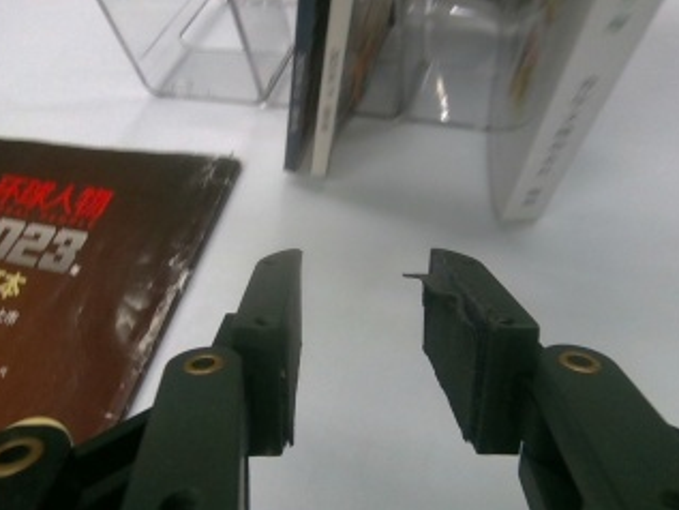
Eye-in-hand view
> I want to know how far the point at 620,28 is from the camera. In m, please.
~0.126 m
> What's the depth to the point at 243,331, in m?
~0.073 m
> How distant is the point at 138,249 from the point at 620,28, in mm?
~198 mm
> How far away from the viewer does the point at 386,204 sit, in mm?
~213 mm
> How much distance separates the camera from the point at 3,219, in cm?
~23.5 cm
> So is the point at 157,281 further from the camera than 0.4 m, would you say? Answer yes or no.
no
